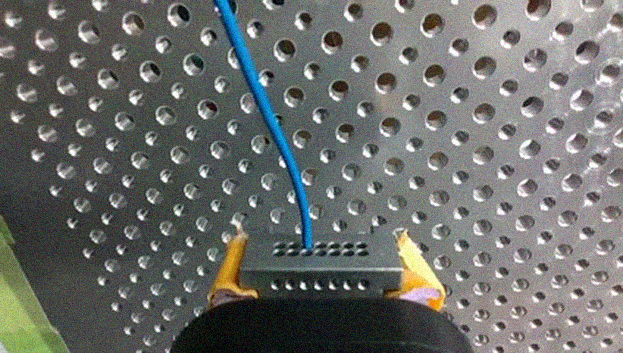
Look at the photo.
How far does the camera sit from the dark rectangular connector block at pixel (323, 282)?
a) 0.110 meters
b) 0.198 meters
a
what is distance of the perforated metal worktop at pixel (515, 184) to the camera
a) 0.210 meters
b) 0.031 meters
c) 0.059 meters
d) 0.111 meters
a
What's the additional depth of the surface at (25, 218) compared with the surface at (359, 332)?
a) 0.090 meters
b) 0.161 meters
b
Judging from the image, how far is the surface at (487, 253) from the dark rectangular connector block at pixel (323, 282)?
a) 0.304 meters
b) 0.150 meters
b
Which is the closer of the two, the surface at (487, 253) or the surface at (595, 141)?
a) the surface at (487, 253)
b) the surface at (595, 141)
b
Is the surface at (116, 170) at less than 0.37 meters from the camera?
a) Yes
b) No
a
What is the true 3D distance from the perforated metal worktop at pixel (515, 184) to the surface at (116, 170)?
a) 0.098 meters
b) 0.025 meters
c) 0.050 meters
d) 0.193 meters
d
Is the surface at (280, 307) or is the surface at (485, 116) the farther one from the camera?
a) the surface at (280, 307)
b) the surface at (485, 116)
b
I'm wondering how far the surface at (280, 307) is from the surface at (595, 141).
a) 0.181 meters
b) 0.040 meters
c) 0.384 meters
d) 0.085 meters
a
